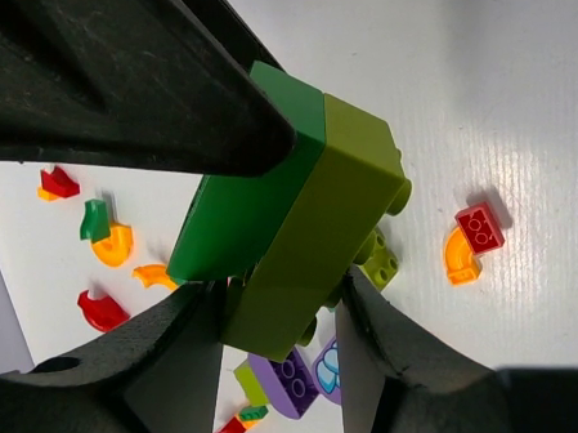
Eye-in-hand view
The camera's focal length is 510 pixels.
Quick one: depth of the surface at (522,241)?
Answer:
It's about 26.6 centimetres away.
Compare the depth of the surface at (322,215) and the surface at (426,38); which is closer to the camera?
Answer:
The surface at (322,215).
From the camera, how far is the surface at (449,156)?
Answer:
The depth is 27.1 centimetres.
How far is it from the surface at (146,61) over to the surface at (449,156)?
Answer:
Roughly 21.7 centimetres in a straight line.
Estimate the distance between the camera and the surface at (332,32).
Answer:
The depth is 28.3 centimetres.
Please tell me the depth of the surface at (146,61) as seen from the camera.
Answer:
I'd say 8.5 centimetres.
